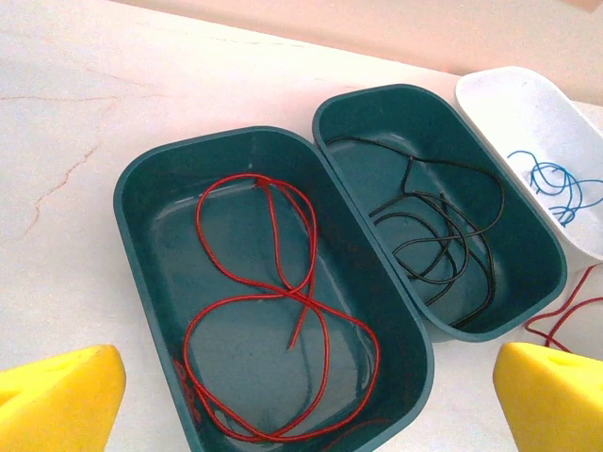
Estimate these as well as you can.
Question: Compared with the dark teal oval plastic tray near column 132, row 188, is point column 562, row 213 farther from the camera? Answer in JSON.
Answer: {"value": true}

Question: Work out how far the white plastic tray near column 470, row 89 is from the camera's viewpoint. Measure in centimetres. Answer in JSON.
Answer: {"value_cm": 43.2}

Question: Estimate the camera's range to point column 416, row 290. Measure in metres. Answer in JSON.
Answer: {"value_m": 0.338}

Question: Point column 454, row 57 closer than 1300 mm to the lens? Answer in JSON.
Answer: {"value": true}

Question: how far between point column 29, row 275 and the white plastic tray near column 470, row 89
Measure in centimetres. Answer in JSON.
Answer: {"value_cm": 47.4}

